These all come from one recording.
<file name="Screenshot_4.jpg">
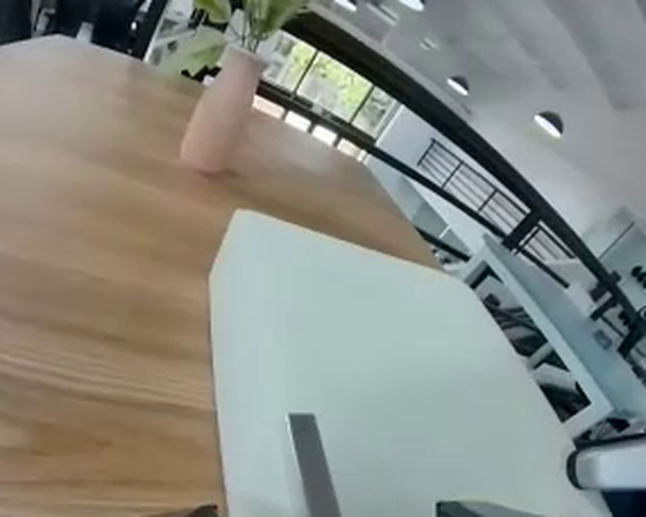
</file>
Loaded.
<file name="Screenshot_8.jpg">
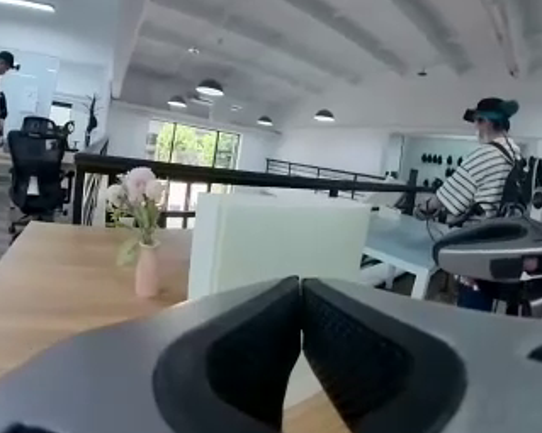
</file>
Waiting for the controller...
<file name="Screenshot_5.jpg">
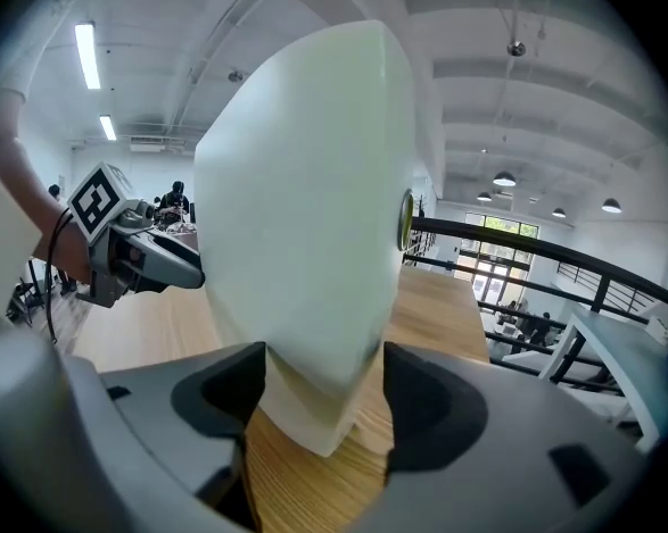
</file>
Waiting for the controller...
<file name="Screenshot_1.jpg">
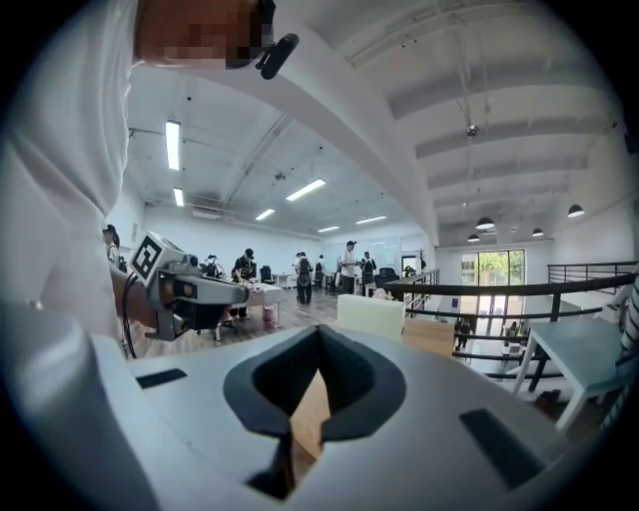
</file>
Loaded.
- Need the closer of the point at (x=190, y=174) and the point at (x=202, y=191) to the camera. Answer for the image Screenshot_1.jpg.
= point at (x=190, y=174)
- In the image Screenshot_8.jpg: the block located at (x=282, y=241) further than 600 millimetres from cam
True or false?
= false
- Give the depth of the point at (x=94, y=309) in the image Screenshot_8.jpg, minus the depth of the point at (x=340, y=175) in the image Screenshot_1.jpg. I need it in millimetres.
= -3343
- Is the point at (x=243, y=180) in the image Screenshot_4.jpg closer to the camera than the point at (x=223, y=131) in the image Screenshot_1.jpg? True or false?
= true
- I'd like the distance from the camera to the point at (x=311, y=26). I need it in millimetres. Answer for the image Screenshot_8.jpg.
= 3870
